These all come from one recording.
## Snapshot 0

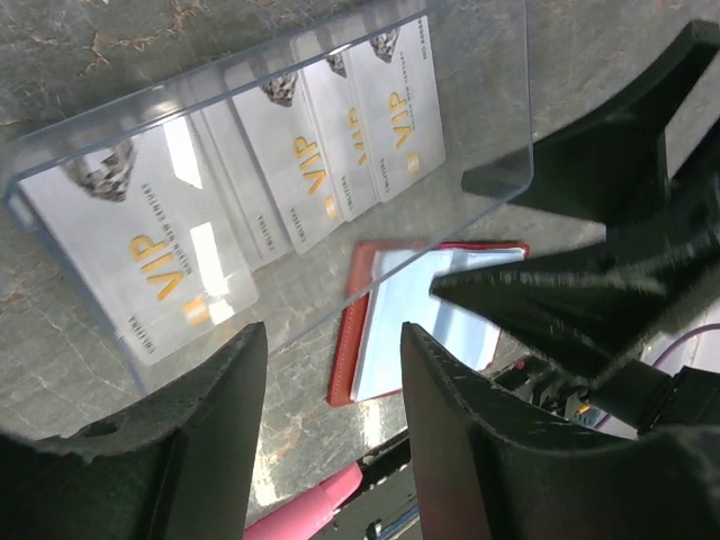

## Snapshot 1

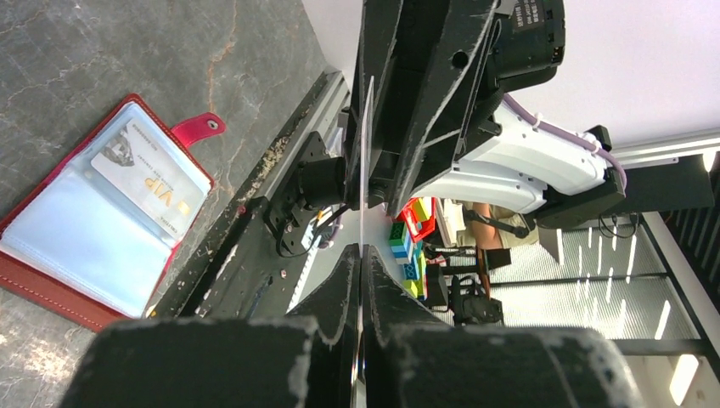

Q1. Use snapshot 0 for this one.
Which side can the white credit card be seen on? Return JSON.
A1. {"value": "left"}

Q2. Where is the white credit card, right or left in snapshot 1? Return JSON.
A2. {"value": "left"}

